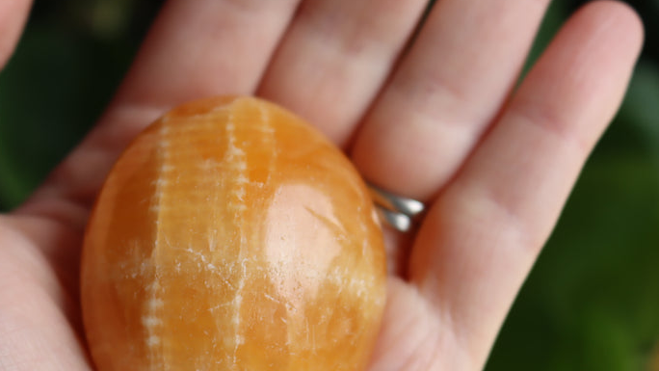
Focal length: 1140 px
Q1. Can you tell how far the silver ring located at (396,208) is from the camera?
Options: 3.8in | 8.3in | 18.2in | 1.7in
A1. 8.3in

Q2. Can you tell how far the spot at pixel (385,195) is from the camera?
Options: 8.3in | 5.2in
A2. 8.3in

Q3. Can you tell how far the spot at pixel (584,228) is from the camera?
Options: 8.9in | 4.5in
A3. 8.9in

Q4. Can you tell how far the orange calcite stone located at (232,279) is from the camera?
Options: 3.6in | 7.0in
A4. 7.0in

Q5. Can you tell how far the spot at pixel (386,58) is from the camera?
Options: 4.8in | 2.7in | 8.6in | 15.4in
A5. 8.6in

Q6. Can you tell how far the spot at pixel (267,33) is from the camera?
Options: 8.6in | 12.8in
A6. 8.6in

